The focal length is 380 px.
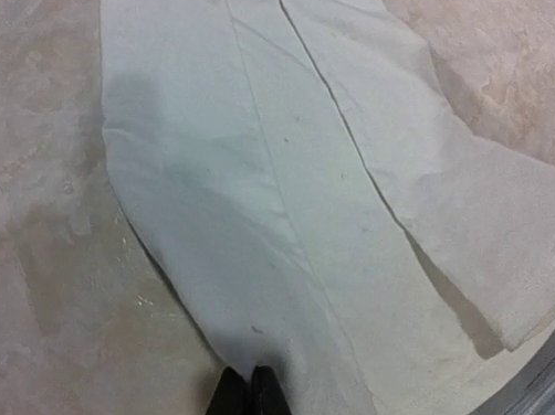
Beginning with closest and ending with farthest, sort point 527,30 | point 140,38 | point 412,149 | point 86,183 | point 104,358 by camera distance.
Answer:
point 104,358, point 86,183, point 140,38, point 412,149, point 527,30

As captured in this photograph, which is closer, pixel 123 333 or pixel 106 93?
pixel 123 333

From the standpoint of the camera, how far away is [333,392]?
0.693 ft

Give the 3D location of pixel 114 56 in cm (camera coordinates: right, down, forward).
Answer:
(-11.5, -10.7, 23.4)

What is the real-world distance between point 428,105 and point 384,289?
0.156m

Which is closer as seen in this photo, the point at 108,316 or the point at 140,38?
the point at 108,316

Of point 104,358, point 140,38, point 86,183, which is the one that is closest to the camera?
point 104,358

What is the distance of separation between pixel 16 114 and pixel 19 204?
69mm

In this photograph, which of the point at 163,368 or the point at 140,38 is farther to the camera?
the point at 140,38

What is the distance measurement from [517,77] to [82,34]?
1.383 ft

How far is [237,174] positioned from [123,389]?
0.490 ft

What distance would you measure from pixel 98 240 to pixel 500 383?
12.03 inches

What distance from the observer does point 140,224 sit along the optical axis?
0.215m

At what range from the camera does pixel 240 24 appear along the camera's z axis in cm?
26.5

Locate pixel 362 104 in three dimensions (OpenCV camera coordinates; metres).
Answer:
(0.065, -0.077, 0.273)

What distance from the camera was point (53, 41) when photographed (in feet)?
0.771

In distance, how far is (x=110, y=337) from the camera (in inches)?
7.71

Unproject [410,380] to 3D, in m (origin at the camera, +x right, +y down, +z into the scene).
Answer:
(0.089, 0.114, 0.222)

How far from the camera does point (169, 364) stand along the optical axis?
7.86 inches

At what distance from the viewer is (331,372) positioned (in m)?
0.215

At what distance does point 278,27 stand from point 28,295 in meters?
0.262

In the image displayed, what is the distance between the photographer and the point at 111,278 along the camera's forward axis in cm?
20.5

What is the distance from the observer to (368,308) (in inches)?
9.12
